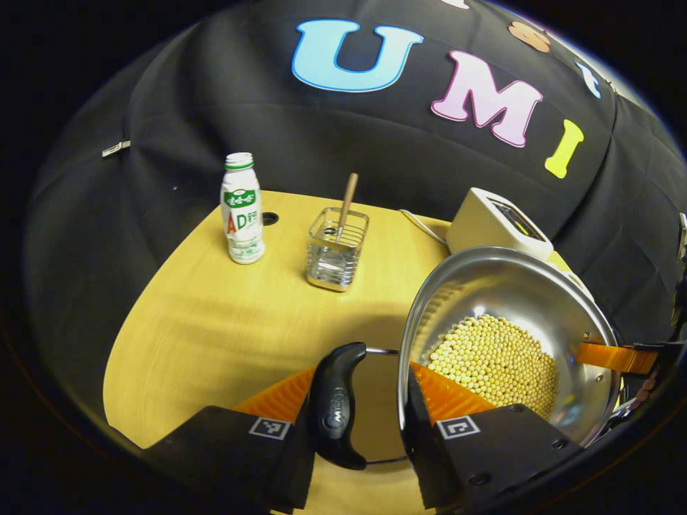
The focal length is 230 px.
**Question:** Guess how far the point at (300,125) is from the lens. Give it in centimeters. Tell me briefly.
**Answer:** The point at (300,125) is at a depth of 52.0cm.

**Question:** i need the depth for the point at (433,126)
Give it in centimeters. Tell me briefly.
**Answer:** The camera is separated from the point at (433,126) by 52.0cm.

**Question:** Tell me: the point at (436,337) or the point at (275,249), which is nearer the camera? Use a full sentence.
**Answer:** In this photo, of the point at (436,337) and the point at (275,249), the one closer to the camera is the point at (436,337).

